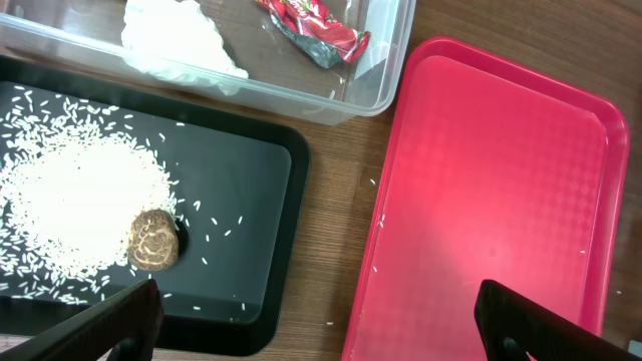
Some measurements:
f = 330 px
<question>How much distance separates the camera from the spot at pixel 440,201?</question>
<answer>34.0cm</answer>
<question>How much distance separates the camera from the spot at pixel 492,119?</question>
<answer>35.8cm</answer>
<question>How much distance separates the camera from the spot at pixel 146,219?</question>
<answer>25.4cm</answer>
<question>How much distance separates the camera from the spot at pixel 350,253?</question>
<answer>31.9cm</answer>
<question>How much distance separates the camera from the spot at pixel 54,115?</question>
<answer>26.1cm</answer>
